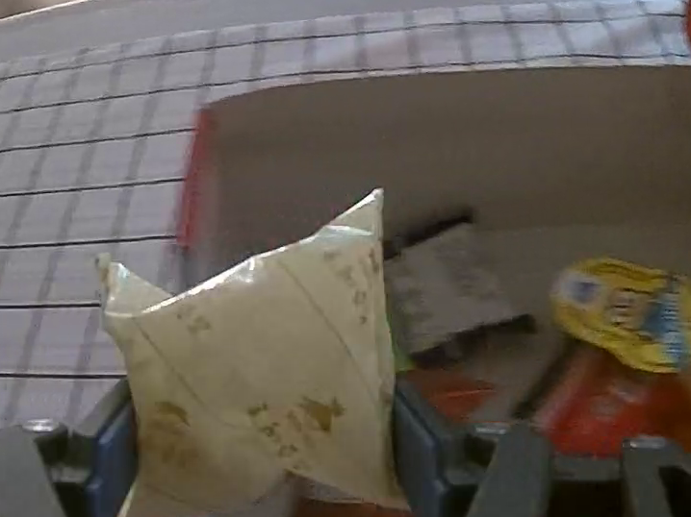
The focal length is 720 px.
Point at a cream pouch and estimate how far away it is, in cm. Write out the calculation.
Position in the image: (260, 374)
Edge pixels: (125, 370), (393, 349)
Size in the image = √((393 − 125)² + (370 − 349)²) = 269 px
True size ≈ 4.8 cm
Depth = focal length × true size / size in the image = 720 × 4.8 / 269 = 12.8 cm
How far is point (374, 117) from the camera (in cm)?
33.7
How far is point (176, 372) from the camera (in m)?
0.124
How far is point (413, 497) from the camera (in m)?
0.104
